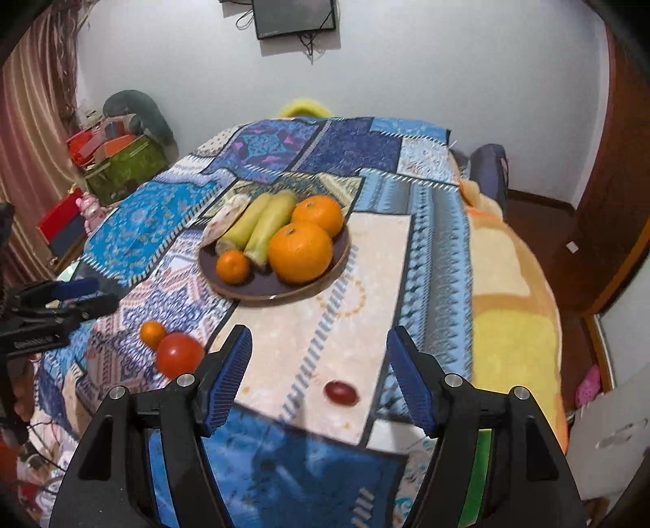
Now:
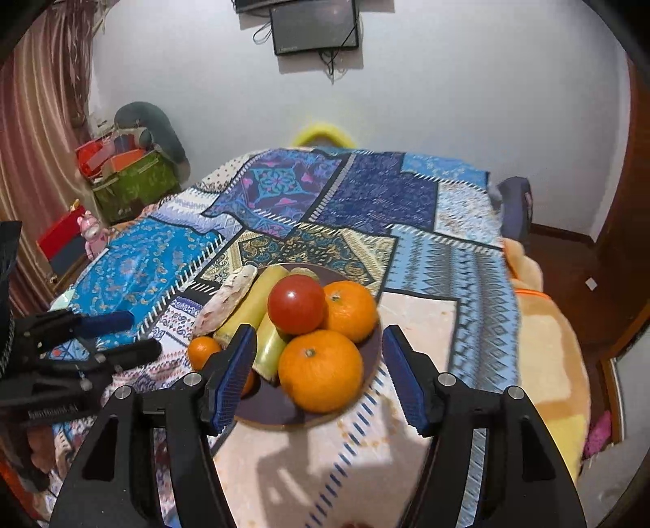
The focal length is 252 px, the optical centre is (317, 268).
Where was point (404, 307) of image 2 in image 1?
[368, 221]
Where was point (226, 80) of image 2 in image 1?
[211, 64]
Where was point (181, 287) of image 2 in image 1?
[187, 224]
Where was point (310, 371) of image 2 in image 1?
[290, 244]
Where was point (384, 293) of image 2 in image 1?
[352, 214]
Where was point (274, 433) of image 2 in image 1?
[265, 307]
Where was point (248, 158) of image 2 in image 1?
[238, 128]
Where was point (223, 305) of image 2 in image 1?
[225, 218]
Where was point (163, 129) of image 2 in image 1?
[151, 114]
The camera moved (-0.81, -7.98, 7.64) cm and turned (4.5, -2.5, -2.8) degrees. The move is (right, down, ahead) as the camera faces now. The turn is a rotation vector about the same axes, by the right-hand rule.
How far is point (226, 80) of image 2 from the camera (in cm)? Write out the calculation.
Same point in image 1: (211, 64)
Lens distortion: too large to triangulate
Depth ~ 100.3 cm
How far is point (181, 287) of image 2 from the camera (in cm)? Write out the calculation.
Same point in image 1: (187, 224)
Lens distortion: too large to triangulate
Depth ~ 31.2 cm
